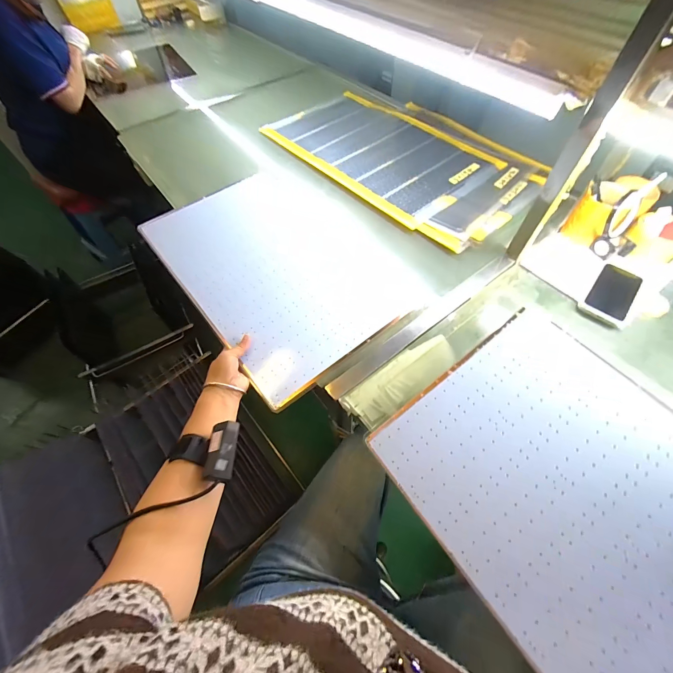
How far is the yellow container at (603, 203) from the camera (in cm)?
64.9
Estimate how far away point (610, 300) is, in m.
0.58
